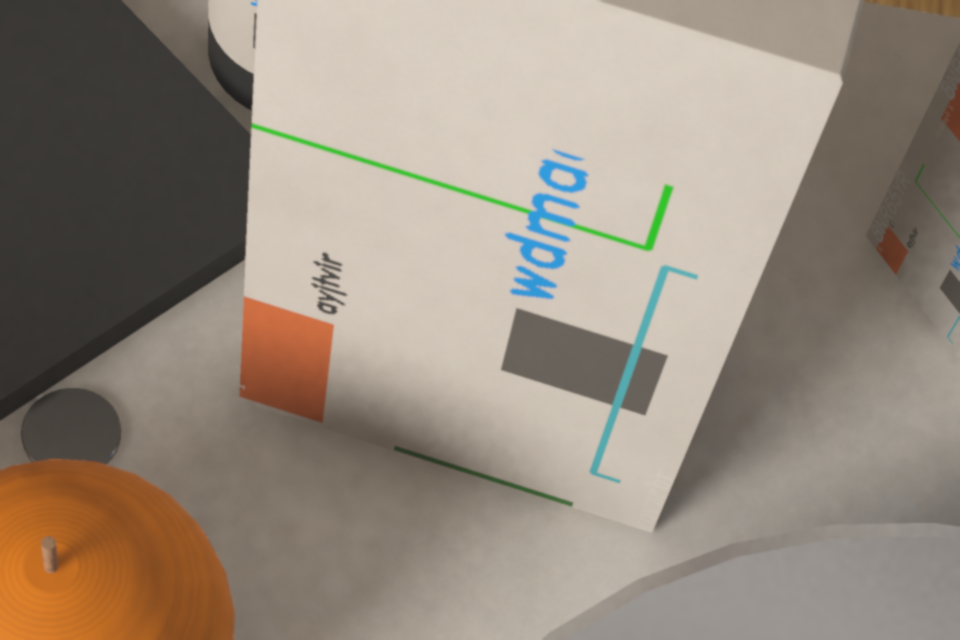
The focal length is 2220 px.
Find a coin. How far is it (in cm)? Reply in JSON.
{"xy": [71, 427], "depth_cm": 47.9}
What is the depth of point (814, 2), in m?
0.351
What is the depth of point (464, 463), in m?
0.482
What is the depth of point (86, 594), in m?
0.397
